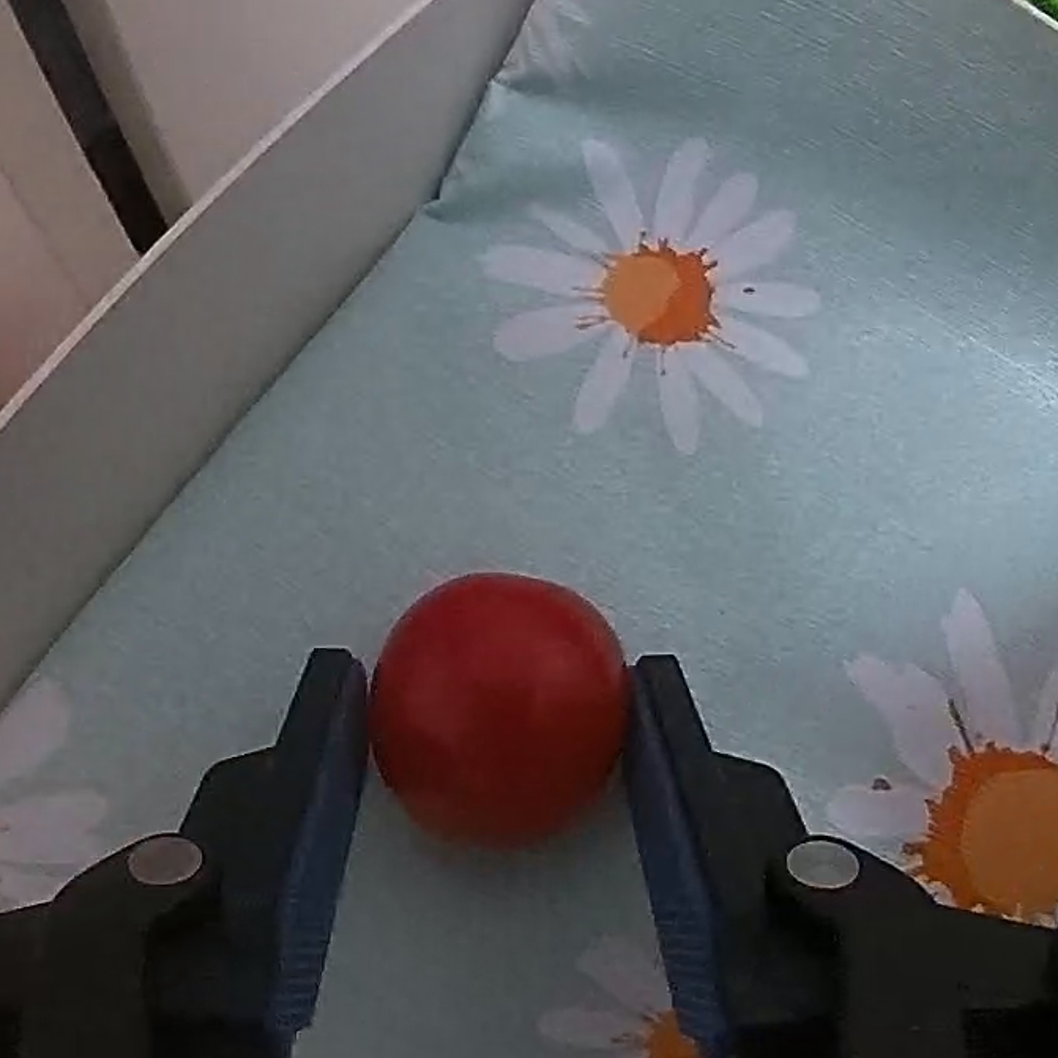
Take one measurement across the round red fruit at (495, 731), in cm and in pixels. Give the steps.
True size ~ 3.2 cm
Endpoints: (479, 846), (518, 574)
Size in pixels = sqrt((518 - 479)**2 + (846 - 574)**2) = 275 px
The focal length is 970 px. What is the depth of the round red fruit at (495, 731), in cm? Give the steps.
Distance = focal length * true size / size in pixels = 970 * 3.2 / 275 = 11.3 cm
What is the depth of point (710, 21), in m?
0.143
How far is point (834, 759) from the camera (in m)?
0.121
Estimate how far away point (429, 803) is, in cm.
10.5
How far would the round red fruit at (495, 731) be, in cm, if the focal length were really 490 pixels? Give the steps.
Distance = focal length * true size / size in pixels = 490 * 3.2 / 275 = 5.7 cm
